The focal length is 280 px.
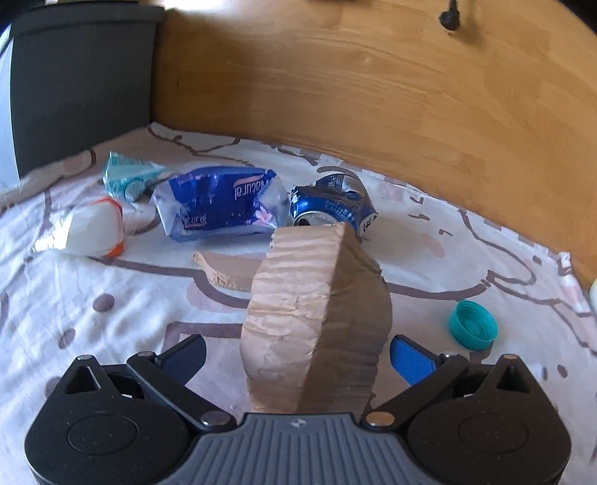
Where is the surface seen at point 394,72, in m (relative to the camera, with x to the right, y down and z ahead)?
(0.153, -0.318, 0.339)

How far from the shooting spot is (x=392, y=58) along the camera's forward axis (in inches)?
12.84

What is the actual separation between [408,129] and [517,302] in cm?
31.1

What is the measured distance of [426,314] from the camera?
228 millimetres

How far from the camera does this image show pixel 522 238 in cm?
38.5

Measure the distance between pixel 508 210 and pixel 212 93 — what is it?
1.996 ft

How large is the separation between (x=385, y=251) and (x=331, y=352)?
0.208m

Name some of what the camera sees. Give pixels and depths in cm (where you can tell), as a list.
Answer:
- white bedsheet (93, 336): 15.6 cm
- crumpled blue plastic wrapper (220, 205): 26.9 cm
- small teal packet (131, 175): 27.4 cm
- brown paper bag (317, 317): 10.9 cm
- wooden wall panel (373, 105): 38.5 cm
- dark grey storage box (82, 75)

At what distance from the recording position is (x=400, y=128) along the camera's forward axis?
0.392 m

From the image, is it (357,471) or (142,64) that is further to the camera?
(142,64)

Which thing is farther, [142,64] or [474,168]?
[142,64]

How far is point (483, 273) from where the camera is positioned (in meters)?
0.299

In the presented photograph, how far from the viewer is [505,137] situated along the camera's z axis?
12.62 inches

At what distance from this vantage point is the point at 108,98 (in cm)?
38.5

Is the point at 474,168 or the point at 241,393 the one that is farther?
the point at 474,168

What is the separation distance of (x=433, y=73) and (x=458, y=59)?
2.12 inches

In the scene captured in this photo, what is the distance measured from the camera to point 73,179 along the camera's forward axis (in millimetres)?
341

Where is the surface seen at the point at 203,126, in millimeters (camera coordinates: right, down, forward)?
(-204, -314, 514)
